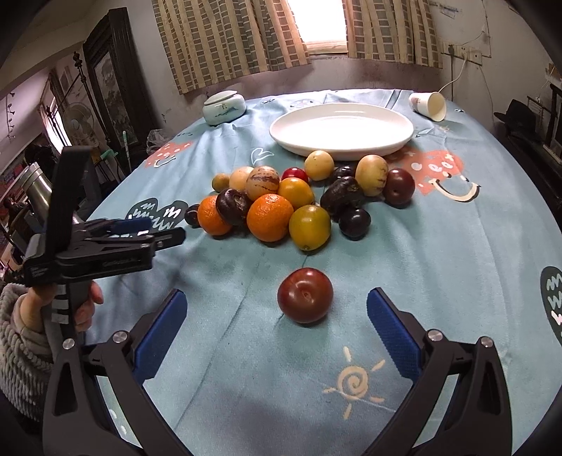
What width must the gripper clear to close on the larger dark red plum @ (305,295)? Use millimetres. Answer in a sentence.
From the image, the width of the larger dark red plum @ (305,295) is estimated at 38 millimeters.
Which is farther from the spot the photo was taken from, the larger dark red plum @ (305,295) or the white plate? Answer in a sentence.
In terms of distance to the camera, between the larger dark red plum @ (305,295) and the white plate the larger belongs to the white plate.
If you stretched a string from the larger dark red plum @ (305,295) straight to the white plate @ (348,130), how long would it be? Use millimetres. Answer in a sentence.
Measured in 3D, the distance from the larger dark red plum @ (305,295) to the white plate @ (348,130) is 336 millimeters.
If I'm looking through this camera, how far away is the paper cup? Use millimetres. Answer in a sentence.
Seen from the camera, the paper cup lies at a depth of 332 millimeters.
